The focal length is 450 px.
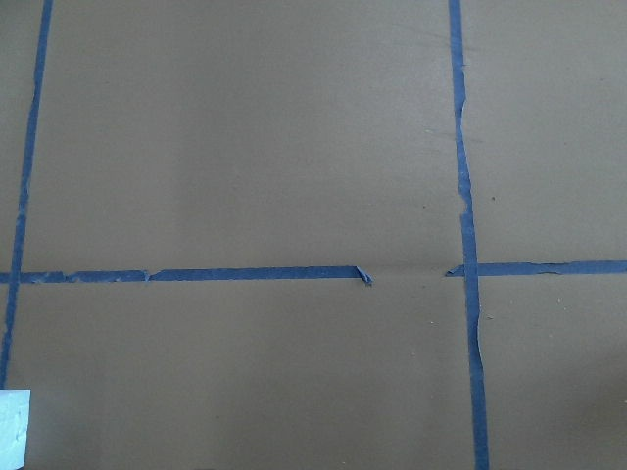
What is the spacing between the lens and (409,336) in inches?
13.89

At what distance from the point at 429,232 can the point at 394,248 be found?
0.102 feet

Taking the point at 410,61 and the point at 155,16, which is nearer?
the point at 410,61

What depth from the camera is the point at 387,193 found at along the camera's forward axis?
0.376 m

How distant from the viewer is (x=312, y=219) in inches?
14.98

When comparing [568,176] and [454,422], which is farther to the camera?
[568,176]

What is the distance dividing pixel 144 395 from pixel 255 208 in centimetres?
17.9

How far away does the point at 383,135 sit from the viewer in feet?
1.268

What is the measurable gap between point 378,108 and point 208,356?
10.00 inches

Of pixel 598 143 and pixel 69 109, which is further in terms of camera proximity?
pixel 69 109

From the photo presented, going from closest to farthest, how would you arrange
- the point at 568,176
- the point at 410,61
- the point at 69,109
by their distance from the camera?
the point at 568,176 → the point at 410,61 → the point at 69,109

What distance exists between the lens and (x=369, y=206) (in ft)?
1.235

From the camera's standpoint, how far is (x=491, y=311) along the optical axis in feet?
1.143

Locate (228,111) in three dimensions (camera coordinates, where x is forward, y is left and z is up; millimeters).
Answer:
(409, 78, 111)

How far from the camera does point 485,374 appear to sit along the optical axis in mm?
340

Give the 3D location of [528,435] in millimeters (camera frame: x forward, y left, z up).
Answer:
(329, -156, -147)

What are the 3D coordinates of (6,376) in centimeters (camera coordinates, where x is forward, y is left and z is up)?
(38.9, 26.6, -12.3)

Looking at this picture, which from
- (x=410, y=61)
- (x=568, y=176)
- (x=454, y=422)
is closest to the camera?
(x=454, y=422)

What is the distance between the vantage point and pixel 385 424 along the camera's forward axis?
343mm

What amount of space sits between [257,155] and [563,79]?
265 mm

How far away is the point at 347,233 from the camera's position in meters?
0.374

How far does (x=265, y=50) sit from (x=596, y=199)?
1.010 ft

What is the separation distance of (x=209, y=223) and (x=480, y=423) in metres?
0.267
